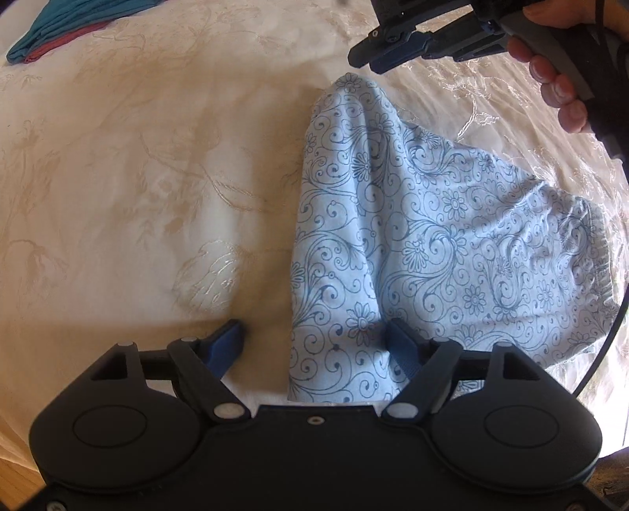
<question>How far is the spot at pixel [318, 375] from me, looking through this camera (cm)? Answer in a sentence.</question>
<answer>From where the picture was taken, the spot at pixel [318, 375] is about 13.2 cm away.</answer>
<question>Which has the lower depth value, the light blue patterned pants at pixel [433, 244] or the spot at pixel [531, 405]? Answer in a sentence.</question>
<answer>Comparing how far the light blue patterned pants at pixel [433, 244] and the spot at pixel [531, 405] are from the camera, the nearer is the spot at pixel [531, 405].</answer>
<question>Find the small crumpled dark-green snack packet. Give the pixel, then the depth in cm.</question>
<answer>This photo doesn't show any small crumpled dark-green snack packet.</answer>
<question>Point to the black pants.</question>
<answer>No black pants in view, so I can't say.</answer>
